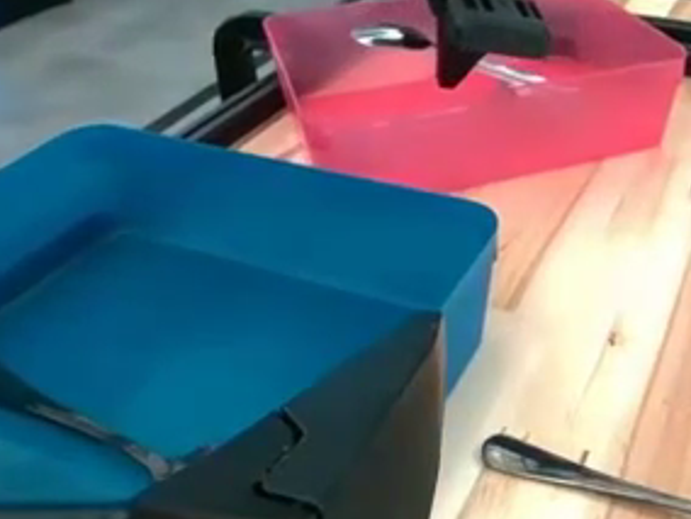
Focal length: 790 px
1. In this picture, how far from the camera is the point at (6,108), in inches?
106.1 in
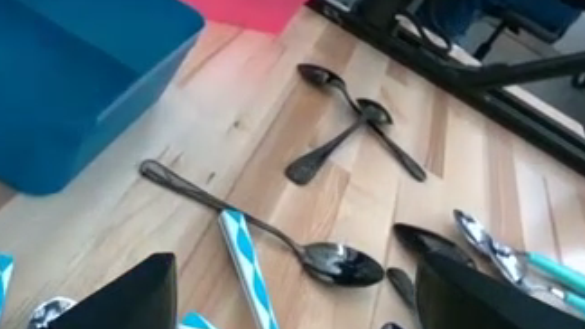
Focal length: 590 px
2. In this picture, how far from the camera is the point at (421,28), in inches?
31.0 in
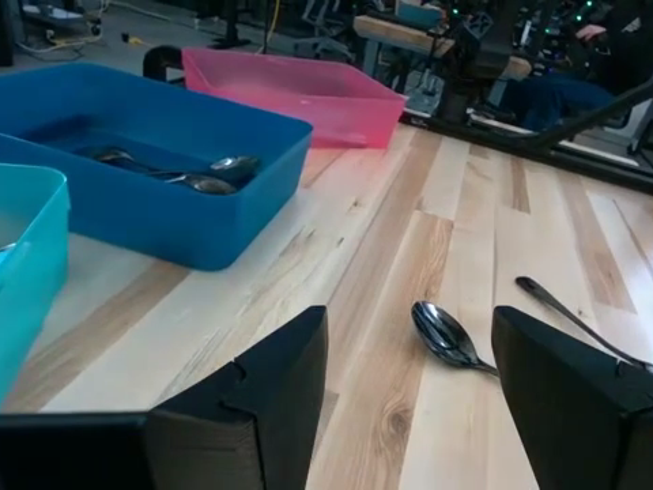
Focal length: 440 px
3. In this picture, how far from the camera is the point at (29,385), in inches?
9.0 in
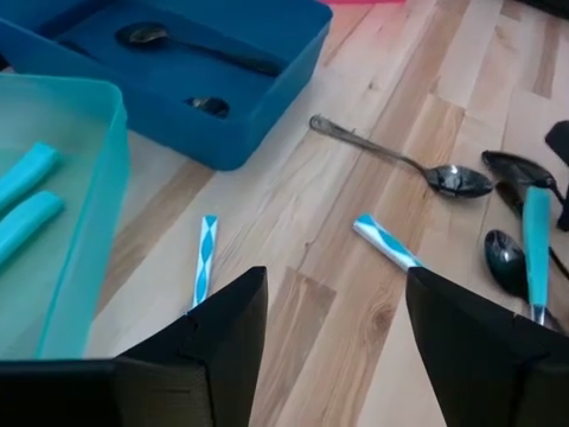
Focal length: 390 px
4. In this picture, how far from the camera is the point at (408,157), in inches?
14.0 in
